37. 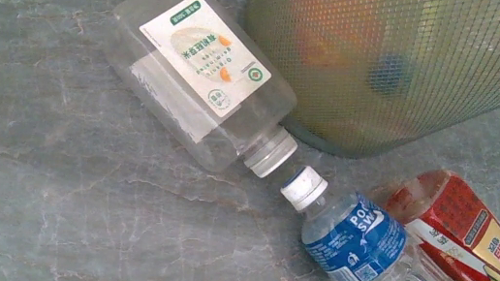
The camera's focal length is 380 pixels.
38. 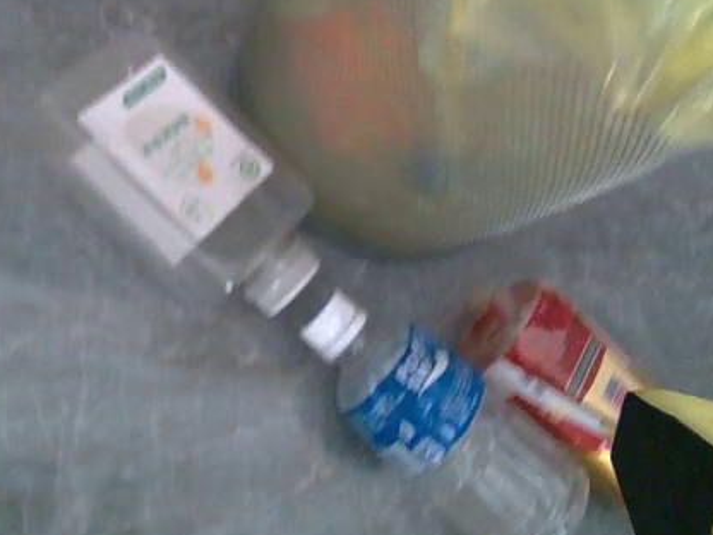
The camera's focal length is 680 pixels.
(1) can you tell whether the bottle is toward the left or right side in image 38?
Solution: Right
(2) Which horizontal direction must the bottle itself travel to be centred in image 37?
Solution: Left
